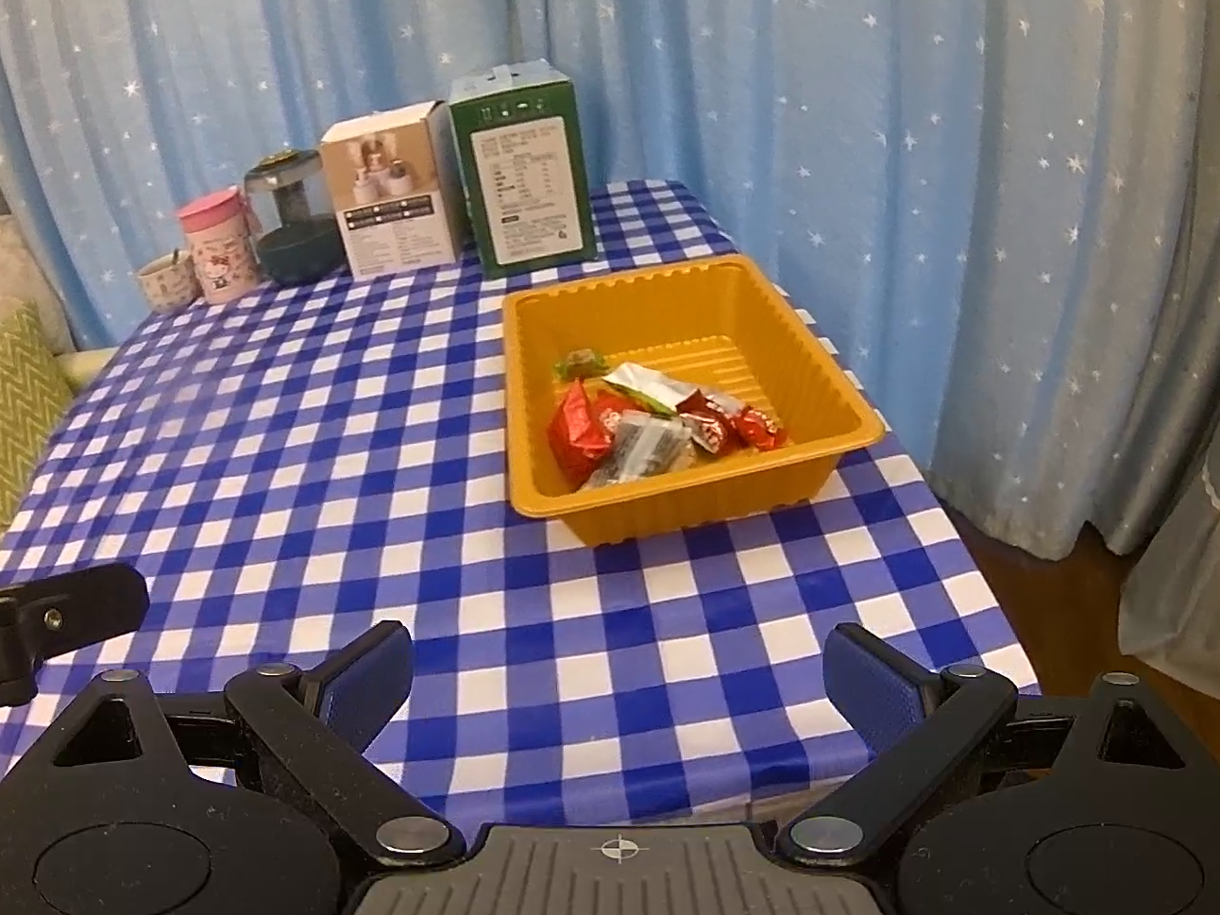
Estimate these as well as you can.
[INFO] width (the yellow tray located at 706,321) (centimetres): 21.7
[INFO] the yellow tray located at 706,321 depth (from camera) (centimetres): 60.7
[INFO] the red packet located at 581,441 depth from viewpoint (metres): 0.454
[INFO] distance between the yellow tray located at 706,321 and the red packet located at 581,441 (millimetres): 214
